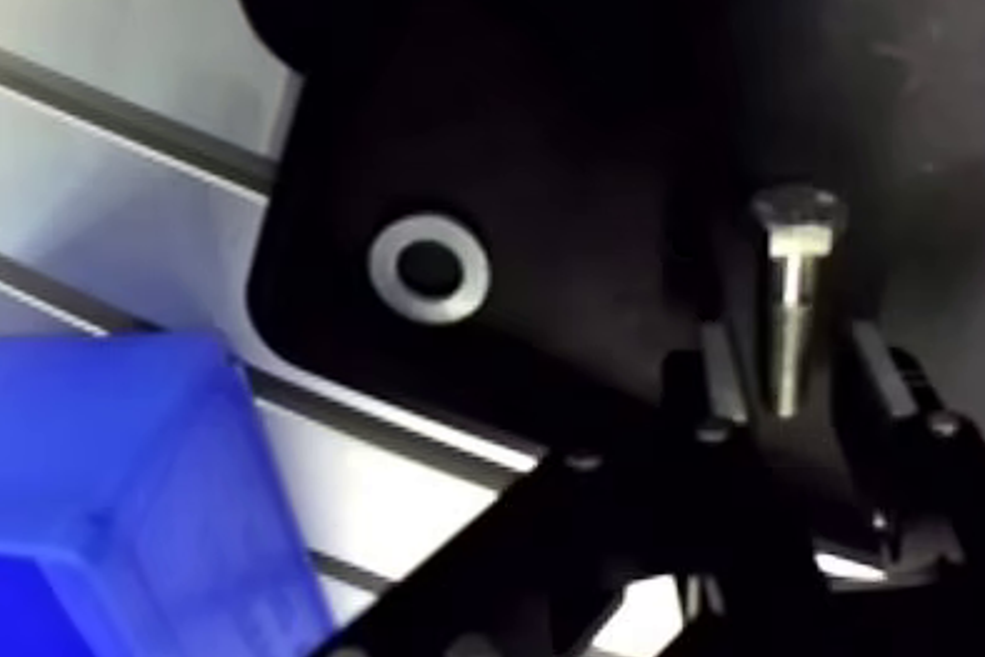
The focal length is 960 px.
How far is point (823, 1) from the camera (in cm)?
15.7
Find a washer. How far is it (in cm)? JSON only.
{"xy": [421, 228], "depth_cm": 17.6}
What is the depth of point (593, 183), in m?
0.174
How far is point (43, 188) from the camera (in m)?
0.181
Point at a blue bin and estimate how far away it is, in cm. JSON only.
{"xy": [61, 535], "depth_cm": 13.2}
